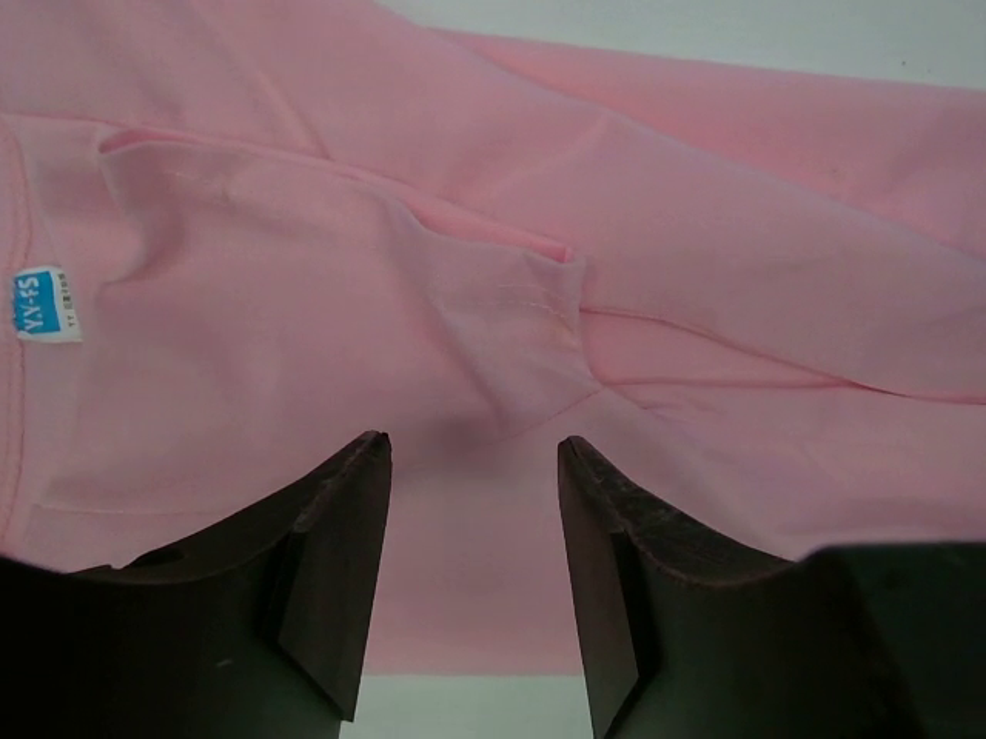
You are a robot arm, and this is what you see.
> Assuming x increases rightward, does the main pink cloth @ [330, 222] have a smaller x-coordinate than the image's centre pixel?
Yes.
> Which way should a virtual pan shift the view, right or left, so that the main pink cloth @ [330, 222] drifts toward the edge?
Right.
